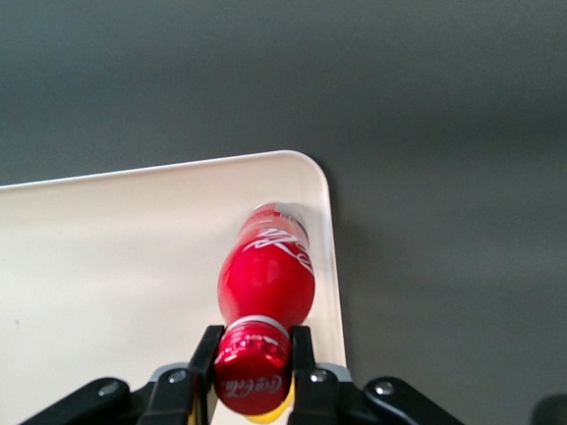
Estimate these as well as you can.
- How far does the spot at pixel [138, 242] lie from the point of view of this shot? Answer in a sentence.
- The spot at pixel [138, 242] appears at a camera distance of 33.3 centimetres.
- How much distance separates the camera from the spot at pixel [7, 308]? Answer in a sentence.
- The spot at pixel [7, 308] appears at a camera distance of 34.8 centimetres.
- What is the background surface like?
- It is a plain, dark grey surface.
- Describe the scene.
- A black two-fingered gripper is closed around the neck of a red Coca-Cola bottle. Behind the bottle is a pale, round-cornered tray on a plain dark grey surface. A bit of something yellow shows beneath the bottle's cap.
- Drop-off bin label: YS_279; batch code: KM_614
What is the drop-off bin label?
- The drop-off bin label is YS_279.
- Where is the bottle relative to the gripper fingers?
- The neck end of the bottle is between the two gripper fingers.
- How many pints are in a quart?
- Two pints
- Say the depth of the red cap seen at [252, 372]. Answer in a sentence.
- The red cap seen at [252, 372] sits 12.2 centimetres from the camera.
